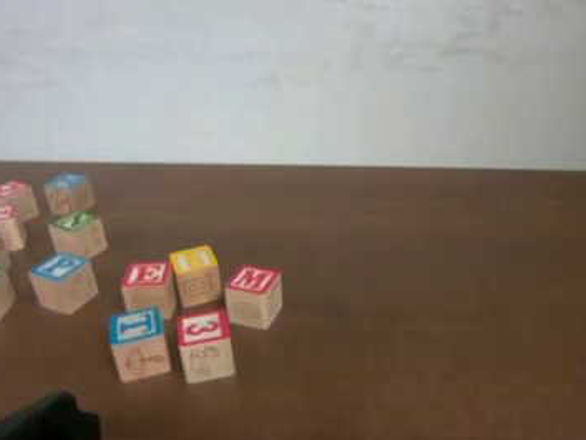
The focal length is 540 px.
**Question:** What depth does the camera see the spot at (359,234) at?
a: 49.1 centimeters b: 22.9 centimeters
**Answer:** a

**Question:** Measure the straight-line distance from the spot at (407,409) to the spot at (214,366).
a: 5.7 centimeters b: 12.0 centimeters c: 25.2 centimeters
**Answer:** b

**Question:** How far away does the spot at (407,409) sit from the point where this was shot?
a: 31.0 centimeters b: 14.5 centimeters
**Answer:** a

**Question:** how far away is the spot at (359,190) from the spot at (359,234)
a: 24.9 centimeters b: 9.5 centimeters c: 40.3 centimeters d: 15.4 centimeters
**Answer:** b

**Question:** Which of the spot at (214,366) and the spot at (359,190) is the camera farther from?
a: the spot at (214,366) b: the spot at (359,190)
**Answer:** b

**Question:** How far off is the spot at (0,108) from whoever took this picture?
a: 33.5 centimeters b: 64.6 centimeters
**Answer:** b

